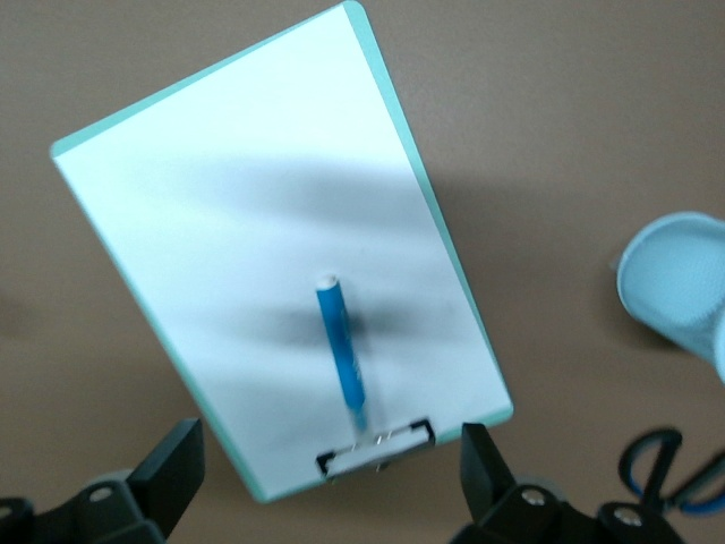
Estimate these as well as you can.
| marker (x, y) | 340,351 |
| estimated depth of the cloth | Not in frame |
